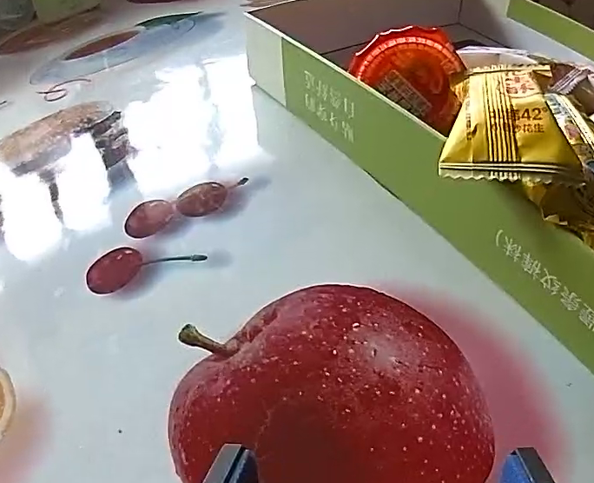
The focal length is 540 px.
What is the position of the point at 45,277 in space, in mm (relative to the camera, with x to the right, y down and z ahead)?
(-90, 10, 176)

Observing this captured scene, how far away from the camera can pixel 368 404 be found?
13.4 cm

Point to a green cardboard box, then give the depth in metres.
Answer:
(559, 298), 0.136 metres

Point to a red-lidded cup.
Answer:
[404, 64]

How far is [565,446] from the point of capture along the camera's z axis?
120 mm

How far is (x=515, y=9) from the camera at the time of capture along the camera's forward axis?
26.6 centimetres

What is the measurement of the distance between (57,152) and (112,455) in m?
0.157

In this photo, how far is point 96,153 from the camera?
0.749 feet

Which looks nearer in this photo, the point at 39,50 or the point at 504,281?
the point at 504,281

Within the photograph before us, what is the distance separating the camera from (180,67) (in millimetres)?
285

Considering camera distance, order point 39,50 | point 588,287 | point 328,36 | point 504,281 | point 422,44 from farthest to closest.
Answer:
point 39,50 > point 328,36 > point 422,44 > point 504,281 > point 588,287

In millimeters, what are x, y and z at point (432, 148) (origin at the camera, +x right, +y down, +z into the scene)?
(41, -29, 158)

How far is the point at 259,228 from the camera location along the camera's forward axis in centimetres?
18.4

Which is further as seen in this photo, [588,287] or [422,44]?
[422,44]

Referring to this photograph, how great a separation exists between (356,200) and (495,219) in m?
0.058

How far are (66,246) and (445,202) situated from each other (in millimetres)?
135

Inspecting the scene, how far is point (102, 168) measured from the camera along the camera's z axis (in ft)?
0.717

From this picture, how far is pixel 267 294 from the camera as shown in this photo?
6.42 inches

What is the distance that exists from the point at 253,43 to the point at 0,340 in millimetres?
166
